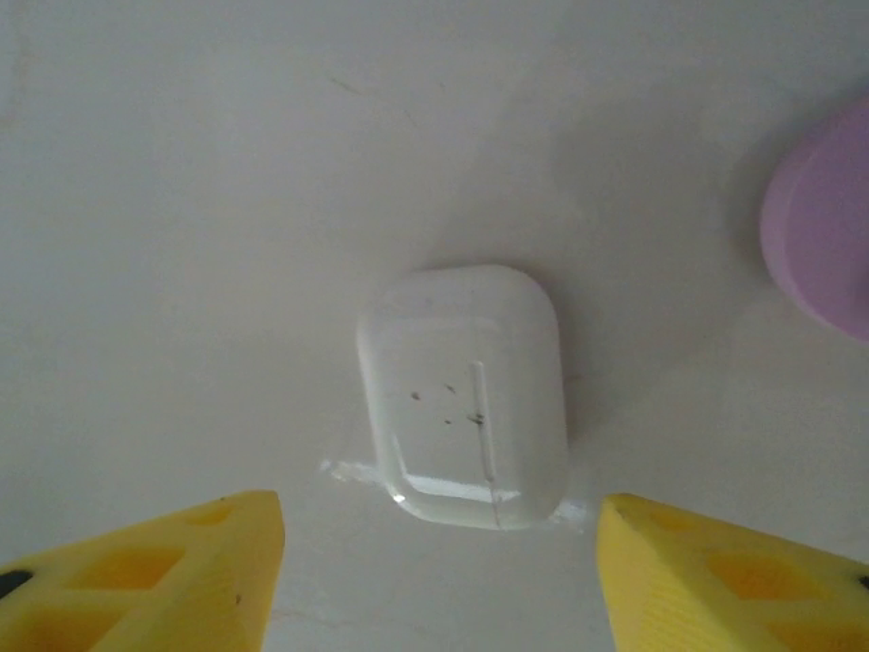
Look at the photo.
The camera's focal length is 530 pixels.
<question>Horizontally in the photo, is the path from the white charging case at pixel (459,356) to the small pink charging case at pixel (816,204) to the right or to the left?</question>
<answer>Right.</answer>
<question>Compared with 11 centimeters, is the white charging case at pixel (459,356) wider?</question>
<answer>No.</answer>
<question>In the displayed image, does the small pink charging case at pixel (816,204) lie down or up relative to the white charging case at pixel (459,356)?</question>
<answer>Up.</answer>
